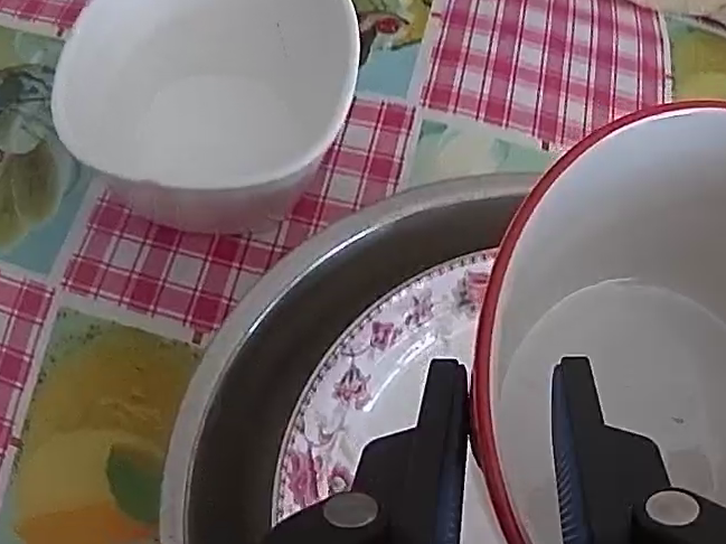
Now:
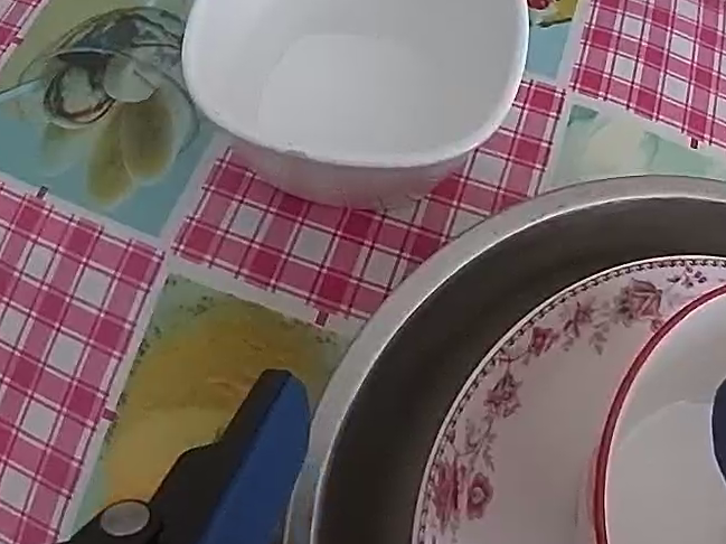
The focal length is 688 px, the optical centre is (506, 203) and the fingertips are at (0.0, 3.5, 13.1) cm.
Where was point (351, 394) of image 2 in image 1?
[206, 400]
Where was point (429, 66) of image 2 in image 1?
[271, 96]
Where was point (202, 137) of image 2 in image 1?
[83, 180]
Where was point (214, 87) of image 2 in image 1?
[83, 133]
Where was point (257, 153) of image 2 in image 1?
[128, 189]
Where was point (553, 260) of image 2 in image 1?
[392, 261]
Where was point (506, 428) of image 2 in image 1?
[359, 419]
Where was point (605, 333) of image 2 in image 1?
[448, 325]
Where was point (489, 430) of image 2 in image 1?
[342, 422]
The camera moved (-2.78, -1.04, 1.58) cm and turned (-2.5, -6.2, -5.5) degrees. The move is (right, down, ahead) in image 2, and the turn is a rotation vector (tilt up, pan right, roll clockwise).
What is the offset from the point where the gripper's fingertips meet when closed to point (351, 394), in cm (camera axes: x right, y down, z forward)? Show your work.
Match in image 1: (206, 400)
Lens distortion: too large to triangulate
Depth by eye ~ 16.5 cm
Right of the camera ~ -3.9 cm
Down from the camera ~ 4.8 cm
From the fingertips = (right, down, depth) - fingertips = (-3.9, 4.8, 16.5) - (0.0, 3.5, 13.1) = (-3.9, 1.3, 3.4) cm
Between the fingers? no
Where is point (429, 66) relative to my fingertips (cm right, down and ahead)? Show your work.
Match in image 1: (271, 96)
Lens distortion: too large to triangulate
Depth by eye ~ 27.3 cm
Right of the camera = (x - centre x) * depth / focal length = (429 - 506) * 27.3 / 688 = -3.1 cm
Down from the camera = (y - centre y) * depth / focal length = (66 - 203) * 27.3 / 688 = -5.4 cm
From the fingertips = (right, down, depth) - fingertips = (-3.1, -5.4, 27.3) - (0.0, 3.5, 13.1) = (-3.1, -8.9, 14.2) cm
Between the fingers? no
